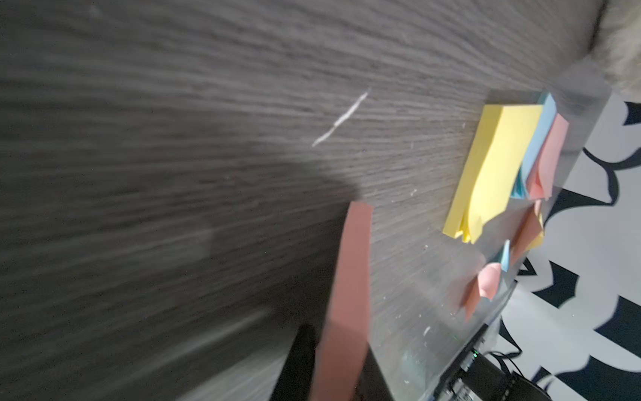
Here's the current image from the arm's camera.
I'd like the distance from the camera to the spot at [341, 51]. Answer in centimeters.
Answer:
Around 6.1 centimeters.
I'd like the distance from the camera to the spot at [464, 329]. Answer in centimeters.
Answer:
Around 39.0 centimeters.
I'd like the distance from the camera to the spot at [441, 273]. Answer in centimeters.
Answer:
Around 19.3 centimeters.
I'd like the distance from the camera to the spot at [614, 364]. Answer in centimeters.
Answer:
Around 55.7 centimeters.
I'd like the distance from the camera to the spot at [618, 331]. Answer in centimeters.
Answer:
Around 54.3 centimeters.
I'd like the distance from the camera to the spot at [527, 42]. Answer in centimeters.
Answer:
Around 12.7 centimeters.
